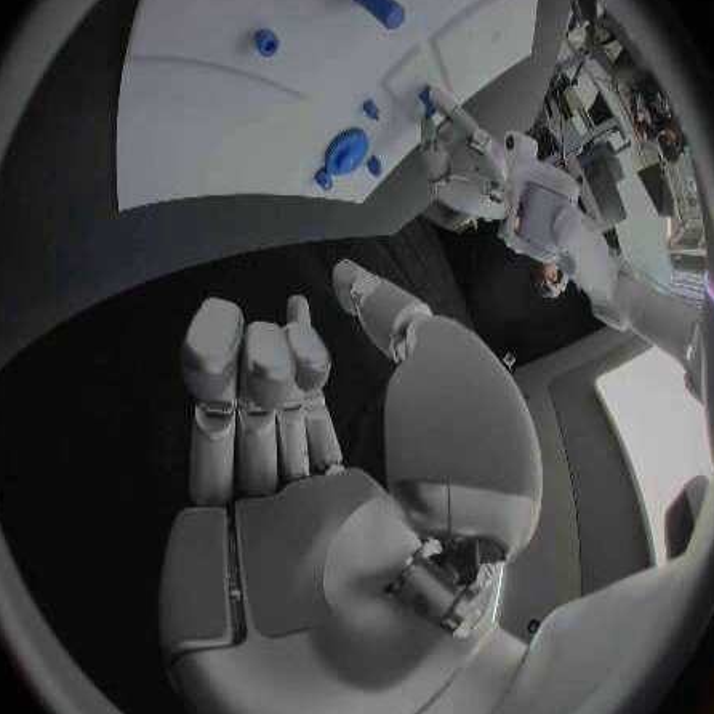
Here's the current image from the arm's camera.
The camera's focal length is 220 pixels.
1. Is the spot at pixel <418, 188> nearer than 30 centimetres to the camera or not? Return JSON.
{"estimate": false}
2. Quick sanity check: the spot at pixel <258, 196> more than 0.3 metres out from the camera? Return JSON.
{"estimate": false}
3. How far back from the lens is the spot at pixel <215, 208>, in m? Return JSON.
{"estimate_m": 0.18}
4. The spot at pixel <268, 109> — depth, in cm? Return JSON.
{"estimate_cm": 12}
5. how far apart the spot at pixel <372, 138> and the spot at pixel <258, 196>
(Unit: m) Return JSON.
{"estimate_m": 0.16}
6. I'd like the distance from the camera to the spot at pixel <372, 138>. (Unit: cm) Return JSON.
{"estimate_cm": 23}
